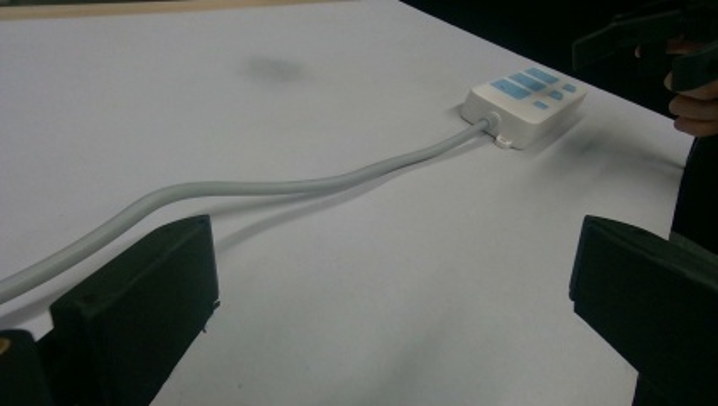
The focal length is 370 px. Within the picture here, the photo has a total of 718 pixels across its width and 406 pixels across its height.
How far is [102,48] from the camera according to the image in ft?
1.03

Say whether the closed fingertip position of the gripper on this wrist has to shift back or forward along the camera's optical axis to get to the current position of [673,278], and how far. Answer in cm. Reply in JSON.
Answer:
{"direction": "back", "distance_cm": 5.0}

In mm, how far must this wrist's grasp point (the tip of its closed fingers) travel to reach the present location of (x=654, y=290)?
65

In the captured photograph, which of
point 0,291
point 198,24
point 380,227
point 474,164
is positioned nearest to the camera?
point 0,291

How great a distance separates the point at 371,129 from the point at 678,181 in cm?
30.6

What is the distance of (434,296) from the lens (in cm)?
19.4

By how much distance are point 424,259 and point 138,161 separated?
0.598ft

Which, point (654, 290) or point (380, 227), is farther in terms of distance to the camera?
point (380, 227)

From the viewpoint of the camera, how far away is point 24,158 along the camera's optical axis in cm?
20.7

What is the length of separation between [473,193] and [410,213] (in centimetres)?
6.1

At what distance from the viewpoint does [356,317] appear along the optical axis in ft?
0.58

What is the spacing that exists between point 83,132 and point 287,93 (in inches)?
5.99

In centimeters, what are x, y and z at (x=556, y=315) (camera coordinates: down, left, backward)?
(6.2, -10.9, -20.2)

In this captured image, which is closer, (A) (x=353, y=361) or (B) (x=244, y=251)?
(A) (x=353, y=361)

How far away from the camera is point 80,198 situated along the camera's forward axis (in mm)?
194

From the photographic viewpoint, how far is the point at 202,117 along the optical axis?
0.27 metres

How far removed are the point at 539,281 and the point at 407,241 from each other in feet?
0.27

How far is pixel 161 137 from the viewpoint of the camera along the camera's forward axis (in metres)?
0.24

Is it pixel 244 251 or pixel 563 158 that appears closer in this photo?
pixel 244 251

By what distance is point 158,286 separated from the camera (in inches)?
2.57

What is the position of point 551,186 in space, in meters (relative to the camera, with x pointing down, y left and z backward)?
(-0.013, -0.157, -0.299)

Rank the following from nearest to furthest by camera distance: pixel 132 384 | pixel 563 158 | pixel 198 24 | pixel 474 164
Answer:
1. pixel 132 384
2. pixel 474 164
3. pixel 563 158
4. pixel 198 24

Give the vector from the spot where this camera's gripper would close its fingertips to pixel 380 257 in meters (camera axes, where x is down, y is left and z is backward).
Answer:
(0.023, -0.002, -0.093)

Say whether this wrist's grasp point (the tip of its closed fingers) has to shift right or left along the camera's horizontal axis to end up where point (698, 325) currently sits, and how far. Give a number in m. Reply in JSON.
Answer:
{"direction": "right", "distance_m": 0.046}

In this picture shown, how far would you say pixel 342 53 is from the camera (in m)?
0.41

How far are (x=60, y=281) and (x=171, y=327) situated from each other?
13.0cm

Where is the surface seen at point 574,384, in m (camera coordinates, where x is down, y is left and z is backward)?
(0.086, -0.102, -0.173)
